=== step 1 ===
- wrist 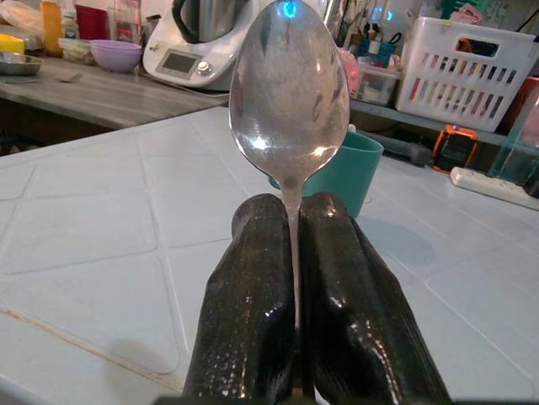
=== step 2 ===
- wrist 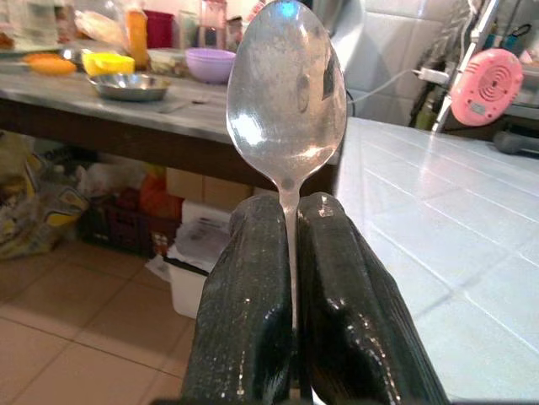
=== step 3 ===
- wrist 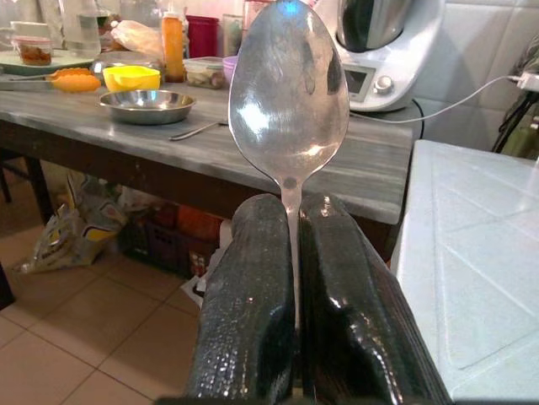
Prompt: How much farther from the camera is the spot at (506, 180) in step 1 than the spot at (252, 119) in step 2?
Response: 22.3 inches.

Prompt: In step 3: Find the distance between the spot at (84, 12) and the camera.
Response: 41.1 inches.

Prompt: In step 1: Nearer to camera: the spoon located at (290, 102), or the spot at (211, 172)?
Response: The spoon located at (290, 102).

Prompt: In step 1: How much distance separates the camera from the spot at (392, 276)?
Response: 2.7 inches.

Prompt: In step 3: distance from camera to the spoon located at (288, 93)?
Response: 4.6 inches.

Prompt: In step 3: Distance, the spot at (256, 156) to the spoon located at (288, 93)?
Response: 1.0 inches.

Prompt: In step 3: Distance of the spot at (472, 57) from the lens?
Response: 35.0 inches.

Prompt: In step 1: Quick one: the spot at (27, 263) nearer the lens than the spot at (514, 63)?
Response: Yep.

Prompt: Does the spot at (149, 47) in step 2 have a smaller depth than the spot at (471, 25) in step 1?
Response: Nope.

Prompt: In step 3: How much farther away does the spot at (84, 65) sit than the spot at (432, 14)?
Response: 8.6 inches.

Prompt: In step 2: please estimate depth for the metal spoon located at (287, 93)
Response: 4.5 inches.

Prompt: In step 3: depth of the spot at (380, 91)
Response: 27.9 inches.

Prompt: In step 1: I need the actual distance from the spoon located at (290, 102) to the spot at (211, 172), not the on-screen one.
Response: 13.5 inches.

